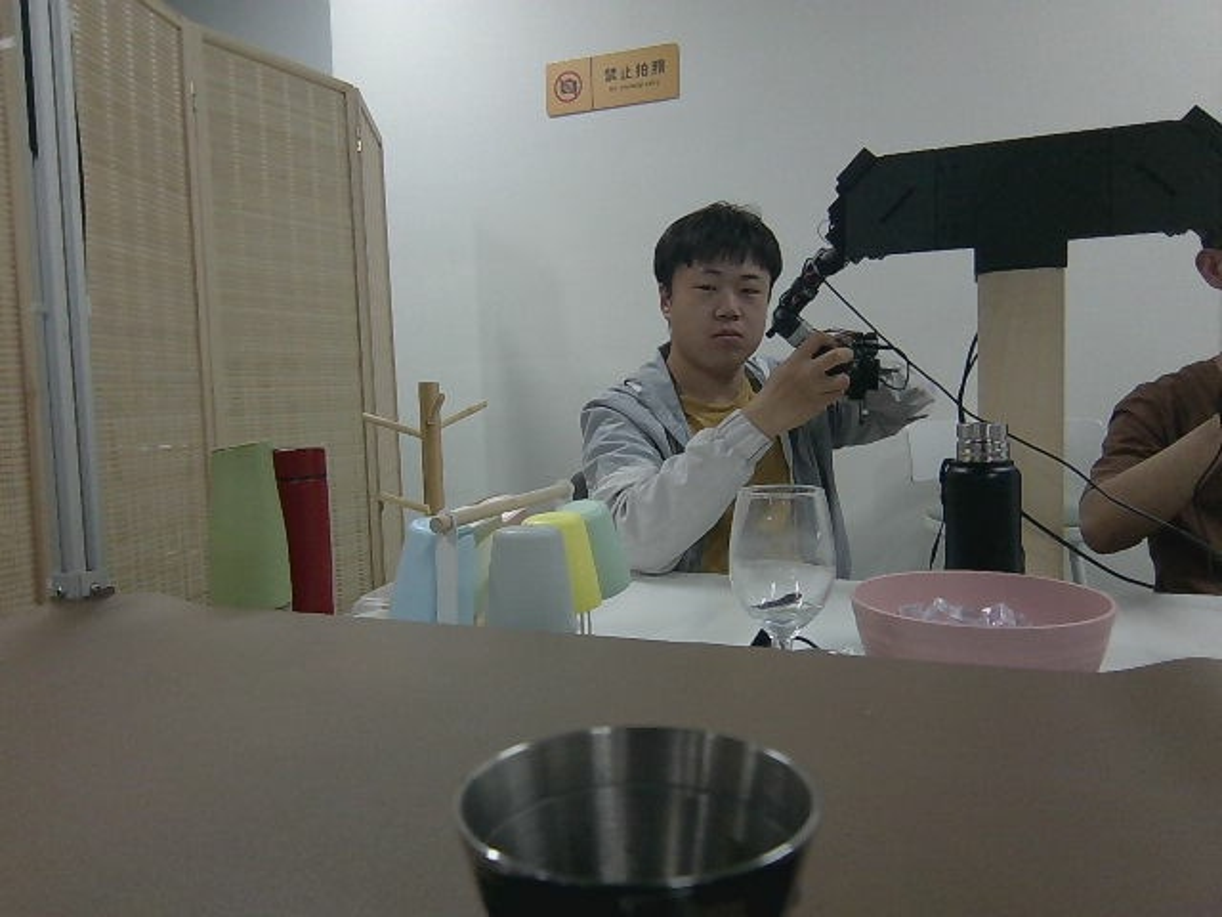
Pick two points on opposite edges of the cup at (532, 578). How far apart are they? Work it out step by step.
Real span ≈ 6.4 cm
Edge pixels: (487, 578), (568, 578)
Span in pixels = 568 - 487 = 81 px
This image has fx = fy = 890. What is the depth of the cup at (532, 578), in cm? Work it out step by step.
Depth = focal length · real span / span in pixels = 890 · 6.4 / 81 = 70.3 cm
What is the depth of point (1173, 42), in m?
2.092
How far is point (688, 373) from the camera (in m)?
1.413
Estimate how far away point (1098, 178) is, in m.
0.999
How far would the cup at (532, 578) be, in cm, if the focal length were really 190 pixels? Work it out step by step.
Depth = focal length · real span / span in pixels = 190 · 6.4 / 81 = 15.0 cm
